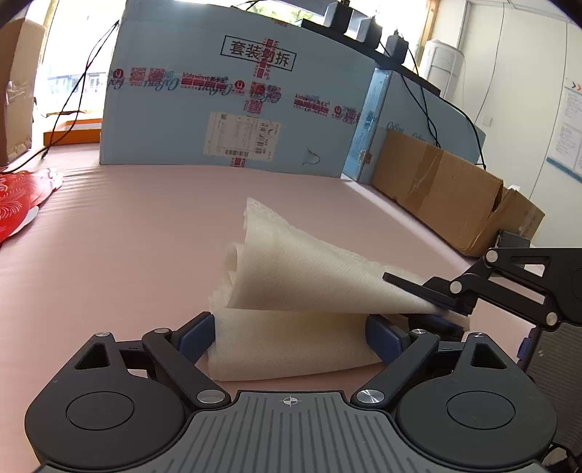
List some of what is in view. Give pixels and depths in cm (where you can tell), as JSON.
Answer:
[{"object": "blue carton", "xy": [233, 109], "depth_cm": 39.5}, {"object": "brown box", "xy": [444, 189], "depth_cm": 40.9}, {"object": "white shopping bag", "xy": [291, 291]}, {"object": "pink tabletop", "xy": [127, 233], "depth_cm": 21.5}]

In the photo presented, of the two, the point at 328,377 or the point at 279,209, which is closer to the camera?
the point at 328,377

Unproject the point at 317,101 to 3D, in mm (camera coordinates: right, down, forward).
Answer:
(46, -278, 447)

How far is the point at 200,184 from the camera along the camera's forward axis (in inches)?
13.82

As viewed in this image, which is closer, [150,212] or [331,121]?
[150,212]

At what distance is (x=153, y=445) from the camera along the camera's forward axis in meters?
0.04

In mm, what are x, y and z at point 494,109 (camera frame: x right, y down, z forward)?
(1707, -1197, 1576)

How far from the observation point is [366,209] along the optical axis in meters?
0.44

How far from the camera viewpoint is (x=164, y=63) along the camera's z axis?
300 millimetres

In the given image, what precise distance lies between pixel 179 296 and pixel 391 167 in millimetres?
514

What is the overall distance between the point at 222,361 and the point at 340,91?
50.6 centimetres

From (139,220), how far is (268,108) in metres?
0.30

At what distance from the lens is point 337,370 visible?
0.14 metres

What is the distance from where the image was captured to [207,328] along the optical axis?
0.12 meters

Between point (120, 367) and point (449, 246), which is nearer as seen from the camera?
point (120, 367)

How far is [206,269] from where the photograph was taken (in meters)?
0.20

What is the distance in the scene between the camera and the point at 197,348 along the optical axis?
0.11 m

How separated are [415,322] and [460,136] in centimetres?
73.4
